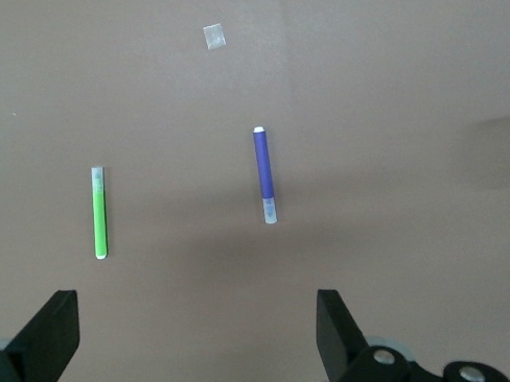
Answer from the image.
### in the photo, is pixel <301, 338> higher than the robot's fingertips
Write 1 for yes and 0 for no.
0

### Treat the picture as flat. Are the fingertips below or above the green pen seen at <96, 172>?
below

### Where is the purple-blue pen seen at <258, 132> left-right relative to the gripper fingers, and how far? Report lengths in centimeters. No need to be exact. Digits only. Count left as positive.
-6

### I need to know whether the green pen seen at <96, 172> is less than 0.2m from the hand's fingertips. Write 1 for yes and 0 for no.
0

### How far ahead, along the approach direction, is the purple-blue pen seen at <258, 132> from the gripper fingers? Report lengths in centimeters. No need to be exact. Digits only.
38

